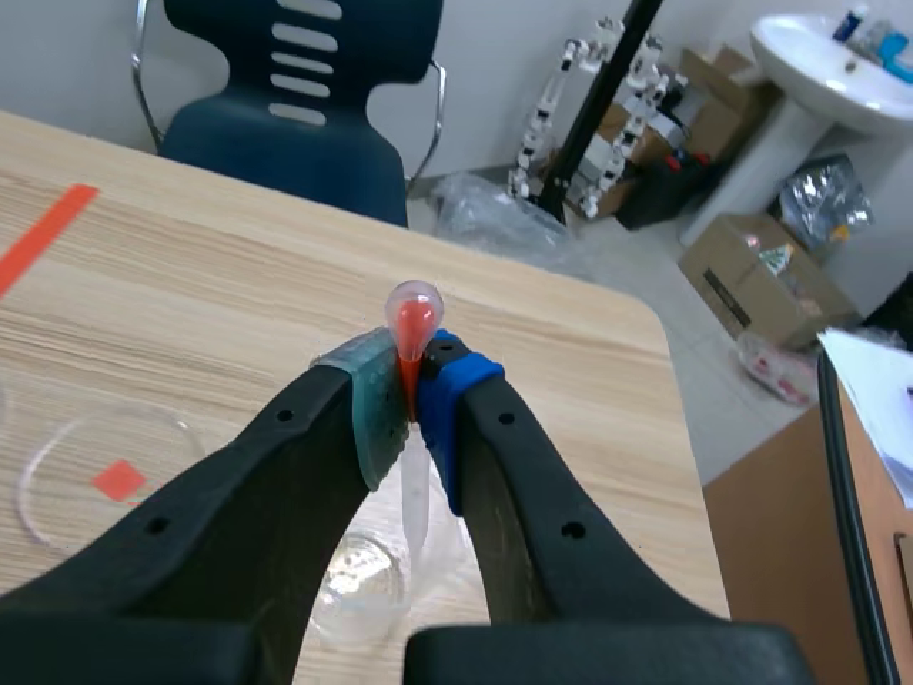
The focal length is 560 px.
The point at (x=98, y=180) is 0 millimetres above the table.
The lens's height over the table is 343 millimetres.
